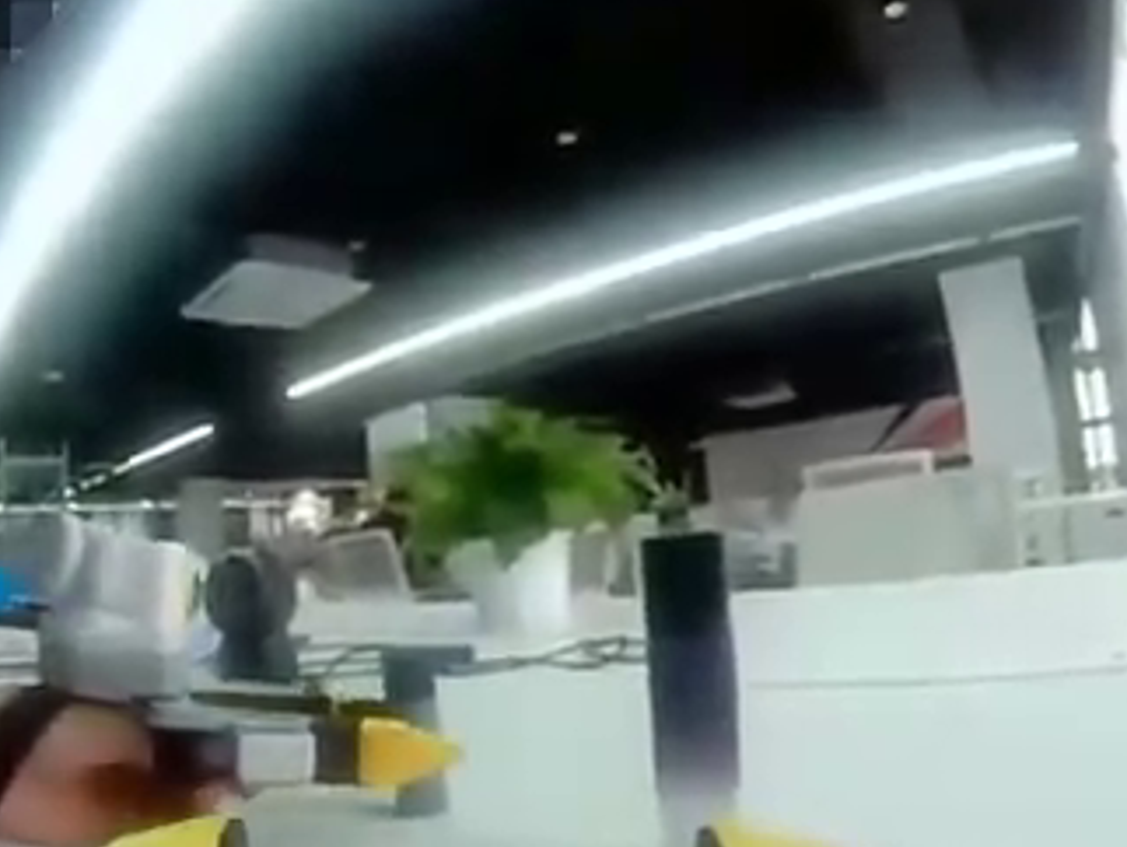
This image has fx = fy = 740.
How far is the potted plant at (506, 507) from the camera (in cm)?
102.0
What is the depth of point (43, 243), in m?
3.055
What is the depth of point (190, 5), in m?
1.895
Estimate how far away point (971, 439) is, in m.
4.296
